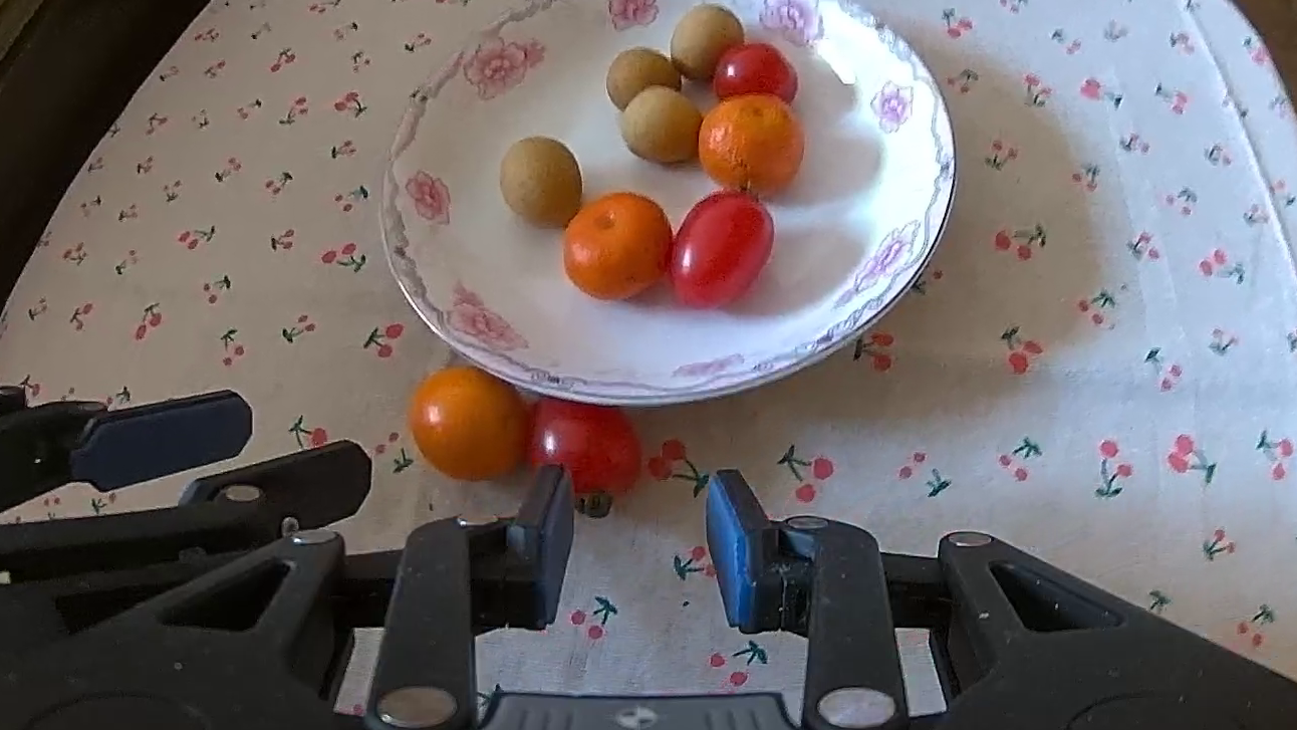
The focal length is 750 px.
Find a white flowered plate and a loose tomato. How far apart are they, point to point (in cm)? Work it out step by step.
White flowered plate: pixel (469, 178), depth ≈ 25.7 cm
Loose tomato: pixel (586, 444), depth ≈ 19.1 cm
Offset across the image ≈ 9.3 cm
Depth offset = 25.7 − 19.1 = 6.6 cm
Total distance = √(offset across the image² + depth offset²) = √(9.3² + 6.6²) = 11.4 cm
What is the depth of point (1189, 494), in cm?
17.5
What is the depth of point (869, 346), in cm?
21.6
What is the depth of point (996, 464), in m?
0.194
